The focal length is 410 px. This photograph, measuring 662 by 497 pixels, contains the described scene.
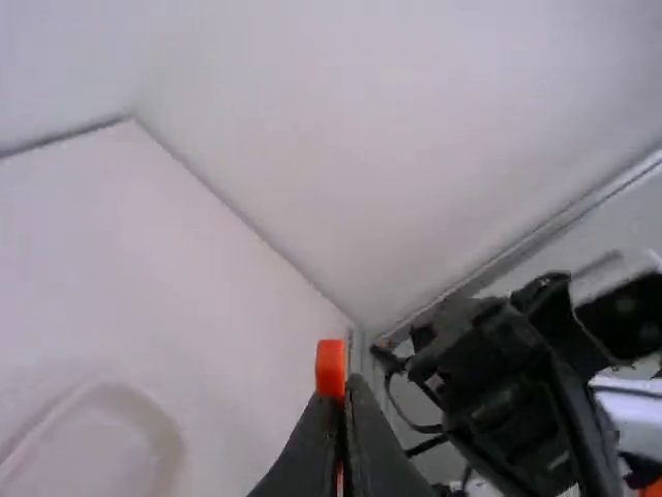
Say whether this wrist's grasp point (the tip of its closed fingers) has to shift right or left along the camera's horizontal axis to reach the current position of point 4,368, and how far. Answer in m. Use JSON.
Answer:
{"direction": "left", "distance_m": 0.334}

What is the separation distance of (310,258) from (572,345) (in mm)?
787

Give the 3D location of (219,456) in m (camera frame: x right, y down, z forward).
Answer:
(-0.155, 0.262, 0.516)

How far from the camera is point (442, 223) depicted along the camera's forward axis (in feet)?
2.978

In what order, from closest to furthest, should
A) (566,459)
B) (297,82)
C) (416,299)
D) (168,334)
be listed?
(566,459)
(168,334)
(297,82)
(416,299)

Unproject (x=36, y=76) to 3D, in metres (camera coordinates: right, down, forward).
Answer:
(-0.379, -0.220, 0.500)

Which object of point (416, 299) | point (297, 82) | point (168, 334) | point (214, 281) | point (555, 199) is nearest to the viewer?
point (168, 334)

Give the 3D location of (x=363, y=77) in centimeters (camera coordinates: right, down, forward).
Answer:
(4.6, -34.1, 78.5)

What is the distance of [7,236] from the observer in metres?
0.485

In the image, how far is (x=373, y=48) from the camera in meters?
0.759

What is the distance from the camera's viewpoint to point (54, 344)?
0.448 meters

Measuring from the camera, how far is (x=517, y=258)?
0.884 metres

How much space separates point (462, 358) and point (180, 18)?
770mm

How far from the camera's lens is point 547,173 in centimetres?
83.9

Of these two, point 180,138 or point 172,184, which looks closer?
point 172,184

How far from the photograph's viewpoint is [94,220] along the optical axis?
23.71 inches

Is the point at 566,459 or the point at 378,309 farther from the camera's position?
the point at 378,309

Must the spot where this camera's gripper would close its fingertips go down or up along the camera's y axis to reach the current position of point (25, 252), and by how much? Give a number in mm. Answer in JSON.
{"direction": "up", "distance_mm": 35}

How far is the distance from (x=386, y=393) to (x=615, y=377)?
1.739 ft

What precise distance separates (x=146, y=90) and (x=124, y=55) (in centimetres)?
18.4

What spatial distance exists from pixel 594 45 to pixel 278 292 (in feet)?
2.523

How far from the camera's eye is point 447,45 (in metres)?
0.748

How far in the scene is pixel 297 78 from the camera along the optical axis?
2.609 feet

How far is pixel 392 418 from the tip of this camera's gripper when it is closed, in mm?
789

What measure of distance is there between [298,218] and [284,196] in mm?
61

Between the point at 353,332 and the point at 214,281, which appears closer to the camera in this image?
the point at 214,281

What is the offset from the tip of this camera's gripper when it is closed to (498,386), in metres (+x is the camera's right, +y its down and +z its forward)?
(0.077, 0.031, 0.102)
